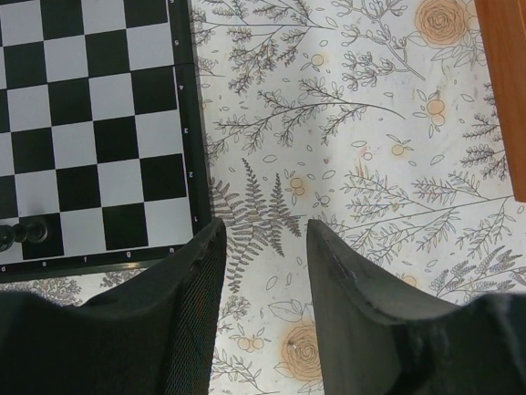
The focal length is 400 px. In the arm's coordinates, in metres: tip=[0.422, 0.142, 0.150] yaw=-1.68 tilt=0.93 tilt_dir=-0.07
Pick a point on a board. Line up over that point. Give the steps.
Board: at (41, 116)
Going straight down, the gripper lands at: (281, 216)
Error right in the picture ≈ -0.175 m
Error up in the picture ≈ 0.074 m
Picture right, in the arm's axes = (cos(yaw), sin(yaw)) = (cos(-1.68), sin(-1.68)) = (-0.109, -0.994)
Picture up, in the arm's axes = (-sin(yaw), cos(yaw)) = (0.994, -0.109)
Move = error right * picture right + error up * picture up = -0.175 * (-0.109, -0.994) + 0.074 * (0.994, -0.109) = (0.093, 0.166) m
Goal = tip + move = (0.422, 0.142) + (0.093, 0.166) = (0.515, 0.308) m
Length of the move = sqrt(0.093^2 + 0.166^2) = 0.190 m
Lined up before moving (within 0.02 m)? 0.190 >= 0.02, so no
